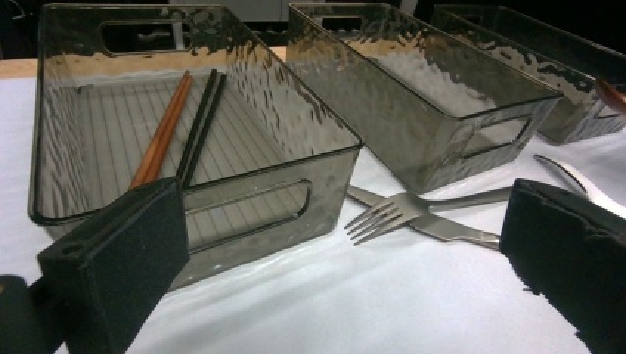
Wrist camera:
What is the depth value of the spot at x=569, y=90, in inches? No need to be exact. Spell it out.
thirteen inches
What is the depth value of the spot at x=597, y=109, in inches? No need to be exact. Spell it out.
fourteen inches
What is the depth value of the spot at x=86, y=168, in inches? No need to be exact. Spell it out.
nine inches
